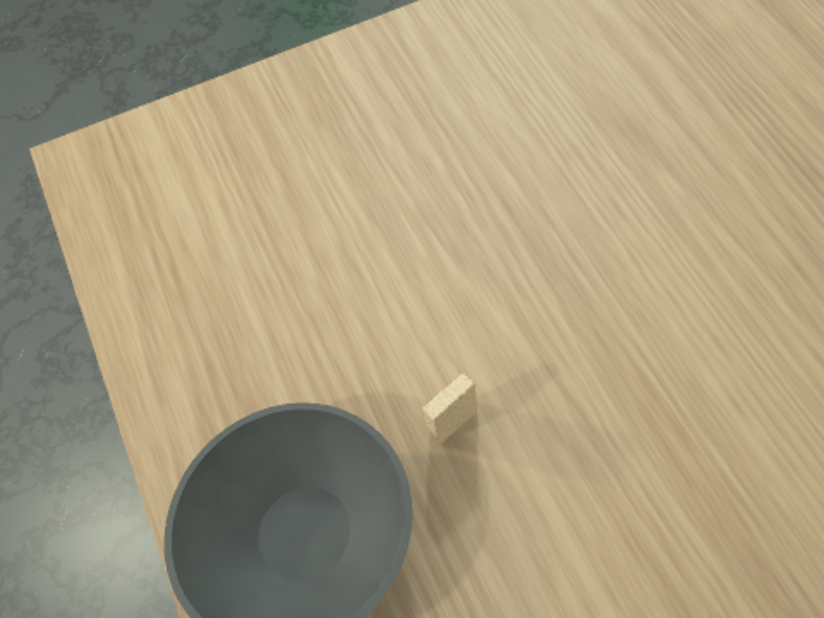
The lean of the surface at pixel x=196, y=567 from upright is 41°.
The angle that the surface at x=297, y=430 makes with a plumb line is 42°.
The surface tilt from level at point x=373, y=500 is 40°.
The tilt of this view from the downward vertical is 28°.
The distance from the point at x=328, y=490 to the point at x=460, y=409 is 11.0 cm.
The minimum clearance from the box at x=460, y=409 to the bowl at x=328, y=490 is 3.0 cm.
